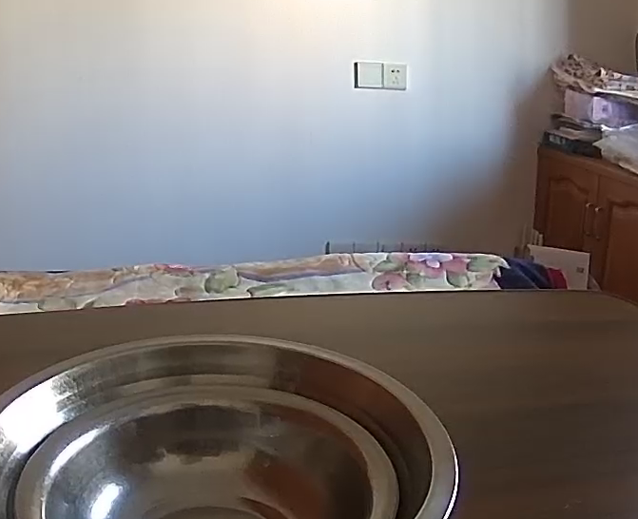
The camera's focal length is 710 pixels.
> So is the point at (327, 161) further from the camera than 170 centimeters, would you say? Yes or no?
yes
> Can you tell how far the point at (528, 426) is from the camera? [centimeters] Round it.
approx. 41 centimeters
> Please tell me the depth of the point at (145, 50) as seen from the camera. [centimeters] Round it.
approx. 210 centimeters
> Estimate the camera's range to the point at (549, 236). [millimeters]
approx. 2414 millimeters
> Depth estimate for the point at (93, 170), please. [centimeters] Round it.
approx. 216 centimeters
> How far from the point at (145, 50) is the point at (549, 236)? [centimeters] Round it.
approx. 147 centimeters
